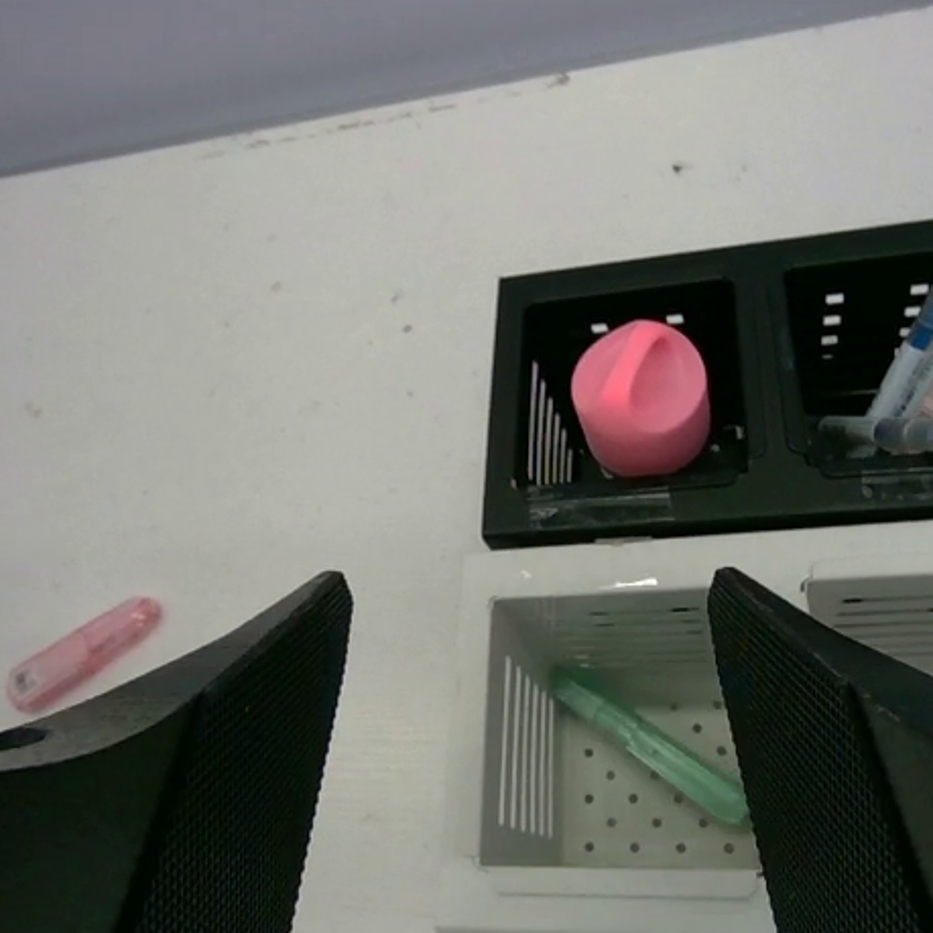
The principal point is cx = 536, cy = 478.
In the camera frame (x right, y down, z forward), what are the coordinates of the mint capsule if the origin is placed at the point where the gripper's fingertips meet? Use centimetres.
(4.4, 8.4, 15.8)
